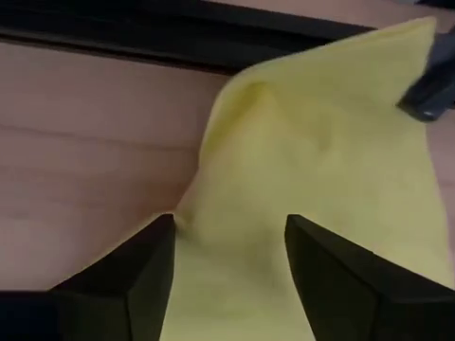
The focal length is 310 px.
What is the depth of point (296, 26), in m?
0.12
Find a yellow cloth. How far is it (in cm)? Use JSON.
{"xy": [315, 150], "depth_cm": 12.6}
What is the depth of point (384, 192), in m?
0.13
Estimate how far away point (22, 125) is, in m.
0.13
